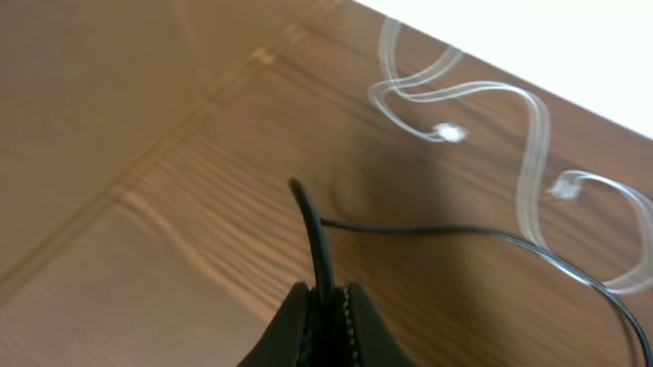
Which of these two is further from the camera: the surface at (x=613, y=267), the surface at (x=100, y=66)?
the surface at (x=613, y=267)
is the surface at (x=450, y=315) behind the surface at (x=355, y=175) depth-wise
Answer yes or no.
no
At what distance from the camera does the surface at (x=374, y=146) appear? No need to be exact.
approx. 32 centimetres
